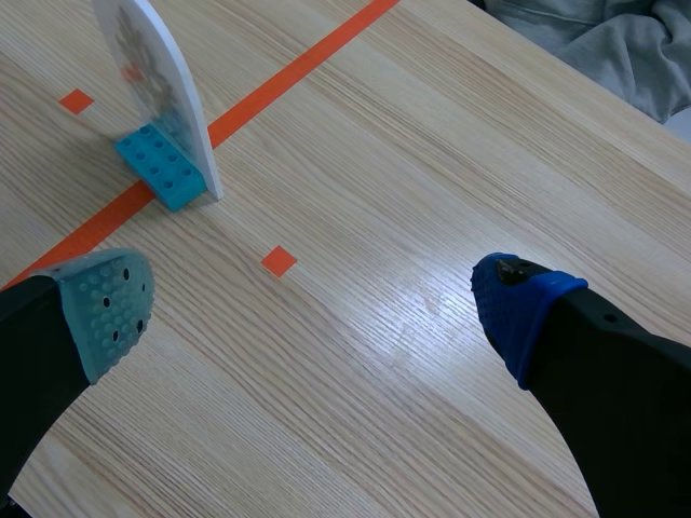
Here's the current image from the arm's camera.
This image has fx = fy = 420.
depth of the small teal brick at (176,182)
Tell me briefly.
The camera is separated from the small teal brick at (176,182) by 30.4 cm.
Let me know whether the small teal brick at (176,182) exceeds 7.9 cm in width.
No
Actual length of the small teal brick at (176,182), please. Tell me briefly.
Tip to tip, the small teal brick at (176,182) measures about 6.6 cm.
